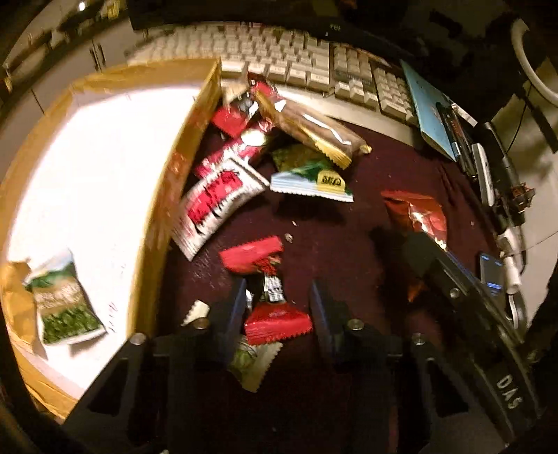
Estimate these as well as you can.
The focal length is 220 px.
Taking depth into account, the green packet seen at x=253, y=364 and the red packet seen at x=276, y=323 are 0.029 metres apart.
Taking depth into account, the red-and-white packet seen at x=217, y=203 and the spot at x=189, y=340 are 0.085 metres apart.
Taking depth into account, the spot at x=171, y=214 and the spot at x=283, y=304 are 0.082 metres apart.
